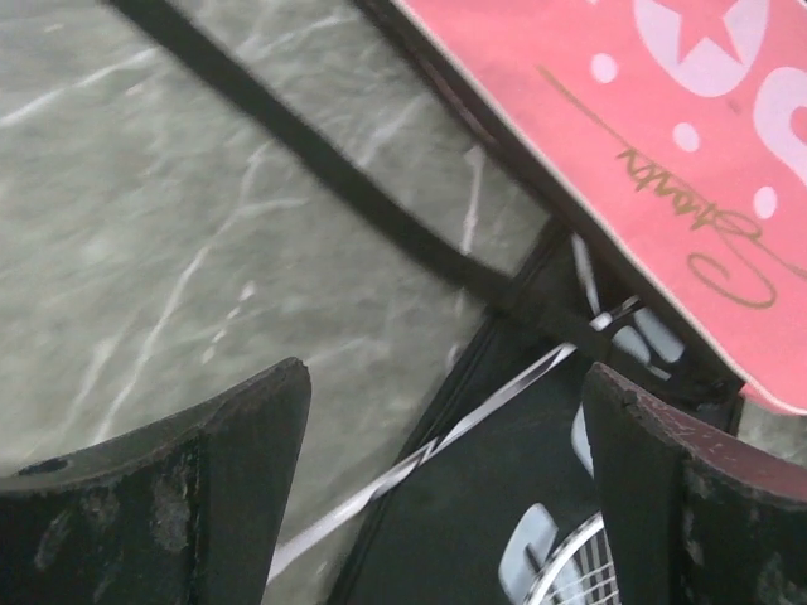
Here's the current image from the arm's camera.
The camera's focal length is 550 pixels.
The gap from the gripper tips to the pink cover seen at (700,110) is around 249 mm.
